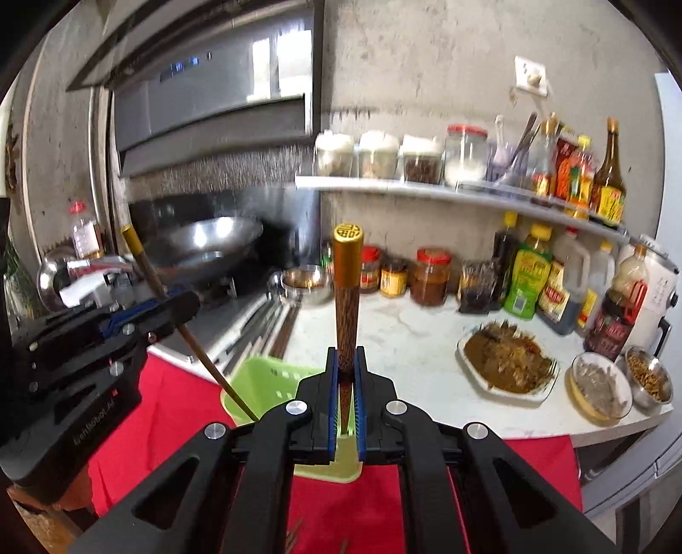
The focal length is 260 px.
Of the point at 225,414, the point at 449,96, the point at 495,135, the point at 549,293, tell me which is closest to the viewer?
the point at 225,414

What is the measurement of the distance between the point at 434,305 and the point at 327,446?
1.977ft

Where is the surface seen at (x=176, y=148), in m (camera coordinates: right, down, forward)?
(-0.545, -0.462, 0.629)

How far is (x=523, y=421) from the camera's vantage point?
0.316 metres

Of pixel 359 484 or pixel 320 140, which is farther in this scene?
pixel 320 140

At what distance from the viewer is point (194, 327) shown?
20.18 inches

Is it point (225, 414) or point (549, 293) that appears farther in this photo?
point (549, 293)

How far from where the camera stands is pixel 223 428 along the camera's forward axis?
0.060m

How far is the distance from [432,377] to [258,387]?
0.295 meters

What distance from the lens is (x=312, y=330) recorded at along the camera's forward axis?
54.4 centimetres

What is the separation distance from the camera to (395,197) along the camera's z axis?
59.9 cm

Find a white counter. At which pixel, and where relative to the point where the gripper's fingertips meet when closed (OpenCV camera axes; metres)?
[426,340], offset (0.167, 0.065, 0.386)

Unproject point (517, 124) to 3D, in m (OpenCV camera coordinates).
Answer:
(0.404, -0.389, 0.420)

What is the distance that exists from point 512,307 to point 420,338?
28.5 centimetres

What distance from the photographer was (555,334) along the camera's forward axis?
0.499 m

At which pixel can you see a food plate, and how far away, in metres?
[507, 362], 0.404 metres

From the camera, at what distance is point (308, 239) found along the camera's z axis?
710mm

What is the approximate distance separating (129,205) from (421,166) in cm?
119.6

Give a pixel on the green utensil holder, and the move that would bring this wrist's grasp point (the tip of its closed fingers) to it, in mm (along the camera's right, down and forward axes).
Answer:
(265, 379), offset (-95, 69, 162)

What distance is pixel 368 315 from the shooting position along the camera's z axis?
0.596 m
